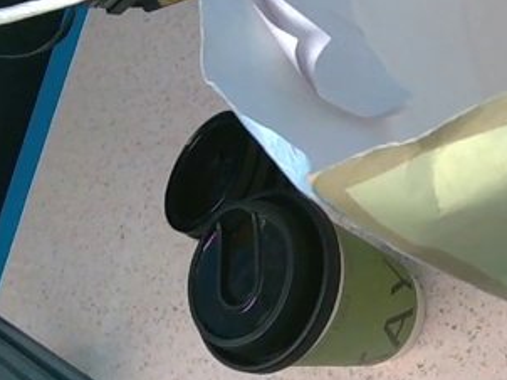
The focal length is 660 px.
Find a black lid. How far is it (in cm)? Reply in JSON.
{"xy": [264, 276], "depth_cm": 29.8}
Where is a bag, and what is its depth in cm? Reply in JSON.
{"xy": [489, 49], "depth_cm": 25.8}
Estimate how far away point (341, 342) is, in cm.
31.4
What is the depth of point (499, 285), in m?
0.127
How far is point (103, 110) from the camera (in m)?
0.667
